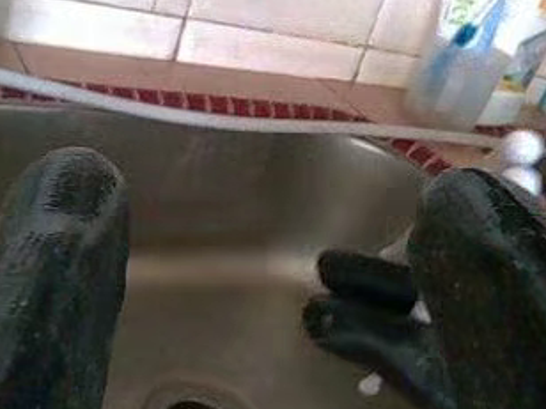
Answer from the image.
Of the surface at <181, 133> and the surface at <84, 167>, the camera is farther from the surface at <181, 133>.
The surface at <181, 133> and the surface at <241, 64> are 13.0 centimeters apart.
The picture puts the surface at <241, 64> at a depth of 61.1 centimeters.
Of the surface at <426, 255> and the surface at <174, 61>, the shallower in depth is the surface at <426, 255>.
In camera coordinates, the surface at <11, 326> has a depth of 6.2 centimeters.
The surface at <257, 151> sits 55.3 centimeters from the camera.
